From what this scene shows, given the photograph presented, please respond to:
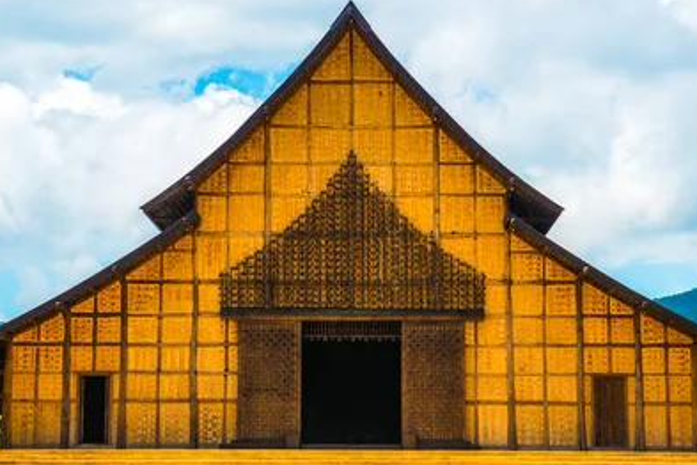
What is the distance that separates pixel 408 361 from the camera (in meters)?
29.6

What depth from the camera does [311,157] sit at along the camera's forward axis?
30.3 metres

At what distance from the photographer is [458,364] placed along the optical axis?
1161 inches

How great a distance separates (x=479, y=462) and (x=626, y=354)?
4.73m

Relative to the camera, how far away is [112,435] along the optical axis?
2935cm

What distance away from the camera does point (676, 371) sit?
29511mm

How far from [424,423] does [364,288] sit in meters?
3.16

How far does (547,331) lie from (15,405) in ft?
37.8

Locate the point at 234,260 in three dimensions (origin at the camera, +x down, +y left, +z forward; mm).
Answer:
(599, 2474, 29884)

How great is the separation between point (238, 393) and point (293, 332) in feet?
5.74

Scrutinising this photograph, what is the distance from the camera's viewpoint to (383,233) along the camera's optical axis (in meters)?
29.9

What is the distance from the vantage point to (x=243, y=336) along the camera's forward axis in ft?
97.2

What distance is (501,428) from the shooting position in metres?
29.3

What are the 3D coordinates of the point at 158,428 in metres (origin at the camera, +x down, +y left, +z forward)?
(4.20, 4.07, 29.38)

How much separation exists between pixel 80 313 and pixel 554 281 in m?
10.3

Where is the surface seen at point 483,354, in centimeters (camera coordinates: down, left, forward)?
(262, -290, 2954)

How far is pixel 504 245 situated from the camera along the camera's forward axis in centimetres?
2990

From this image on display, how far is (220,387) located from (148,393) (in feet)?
5.12
